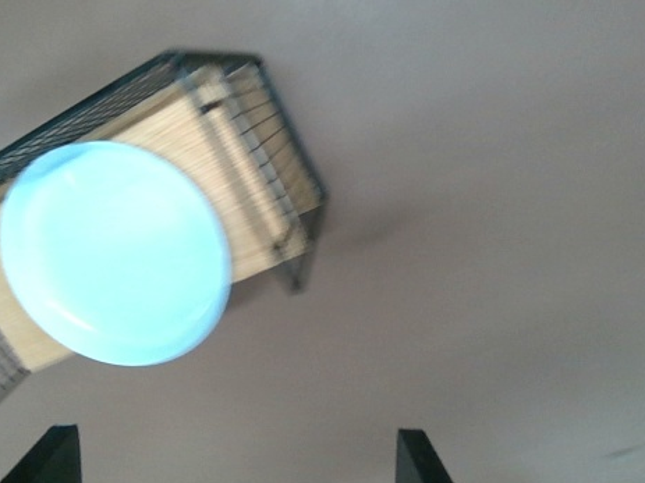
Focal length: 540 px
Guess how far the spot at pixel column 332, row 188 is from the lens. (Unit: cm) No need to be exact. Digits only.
56
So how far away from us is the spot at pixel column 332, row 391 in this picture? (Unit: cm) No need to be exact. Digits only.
64
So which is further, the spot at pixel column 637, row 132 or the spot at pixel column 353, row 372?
spot at pixel column 353, row 372
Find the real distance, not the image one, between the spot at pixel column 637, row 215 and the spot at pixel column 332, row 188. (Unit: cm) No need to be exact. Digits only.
29
